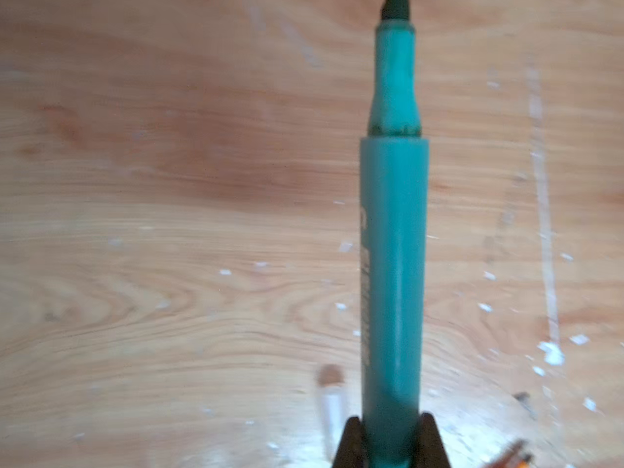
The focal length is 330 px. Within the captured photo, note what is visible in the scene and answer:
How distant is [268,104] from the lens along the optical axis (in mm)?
187

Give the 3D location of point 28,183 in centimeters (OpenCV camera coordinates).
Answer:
(-13.0, -2.2, 19.2)

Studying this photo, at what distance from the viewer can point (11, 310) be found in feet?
0.638

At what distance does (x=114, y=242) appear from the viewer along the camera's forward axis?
19.2cm

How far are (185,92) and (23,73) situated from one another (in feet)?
0.228

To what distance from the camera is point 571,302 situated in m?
0.183

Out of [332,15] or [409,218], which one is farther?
[332,15]

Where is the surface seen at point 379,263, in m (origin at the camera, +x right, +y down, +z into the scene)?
(0.015, 0.006, 0.069)

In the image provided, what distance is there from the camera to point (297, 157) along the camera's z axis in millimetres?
187

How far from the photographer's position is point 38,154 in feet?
0.629

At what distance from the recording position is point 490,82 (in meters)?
0.182

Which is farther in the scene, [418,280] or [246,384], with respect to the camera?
[246,384]

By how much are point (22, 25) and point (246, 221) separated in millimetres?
129

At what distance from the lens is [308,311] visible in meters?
0.190

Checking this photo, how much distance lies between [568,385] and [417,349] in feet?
0.635

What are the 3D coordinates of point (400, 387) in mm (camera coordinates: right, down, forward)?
(21, 34, 74)

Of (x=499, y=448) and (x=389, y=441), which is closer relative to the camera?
(x=389, y=441)

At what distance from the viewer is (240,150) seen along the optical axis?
0.618ft

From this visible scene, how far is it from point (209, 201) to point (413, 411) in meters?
0.147

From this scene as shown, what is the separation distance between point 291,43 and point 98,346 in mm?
176

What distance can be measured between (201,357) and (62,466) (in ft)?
0.267
